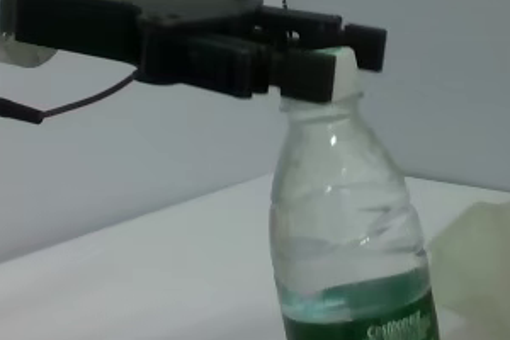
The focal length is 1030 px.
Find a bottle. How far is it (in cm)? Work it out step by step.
Pixel: (347, 240)
Edges: (274, 271), (423, 246)
Size in the image = √((423 − 274)² + (271 − 246)²) = 151 px
Actual size ≈ 5.7 cm
Distance from the camera = focal length × actual size / size in the image = 1030 × 5.7 / 151 = 38.9 cm
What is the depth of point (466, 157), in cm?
83.6
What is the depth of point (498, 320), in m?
0.461
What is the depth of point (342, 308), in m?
0.372
